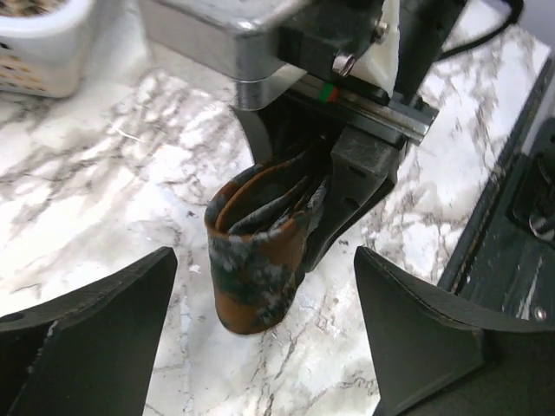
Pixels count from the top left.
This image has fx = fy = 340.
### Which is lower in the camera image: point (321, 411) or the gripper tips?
In the camera image, point (321, 411) appears lower than the gripper tips.

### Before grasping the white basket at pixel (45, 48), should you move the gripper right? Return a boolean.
False

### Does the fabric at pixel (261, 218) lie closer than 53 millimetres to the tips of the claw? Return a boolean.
True

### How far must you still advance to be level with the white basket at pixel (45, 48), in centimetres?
Close to 14.9 centimetres.

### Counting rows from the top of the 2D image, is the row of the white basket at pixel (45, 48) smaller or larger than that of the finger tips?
The row number is smaller for the white basket at pixel (45, 48).

